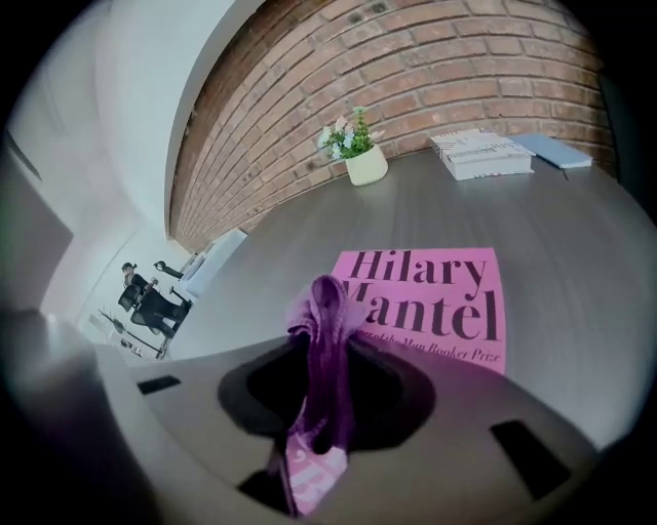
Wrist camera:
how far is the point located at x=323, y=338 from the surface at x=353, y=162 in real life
Roughly 40.4 cm
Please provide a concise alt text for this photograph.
A wide-angle view from a gripper shows a pink Hilary Mantel book on a table, with a small pot of flowers before a brick wall.
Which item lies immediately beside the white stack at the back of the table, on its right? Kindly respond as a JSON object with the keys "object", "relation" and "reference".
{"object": "flat blue item resembling a notebook", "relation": "next to", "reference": "white stack"}
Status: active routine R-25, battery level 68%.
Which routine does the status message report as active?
The status message reports that routine R-25 is active.
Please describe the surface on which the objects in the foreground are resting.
The objects are resting on a smooth grey tabletop.
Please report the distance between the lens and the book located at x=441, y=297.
Roughly 9.9 cm
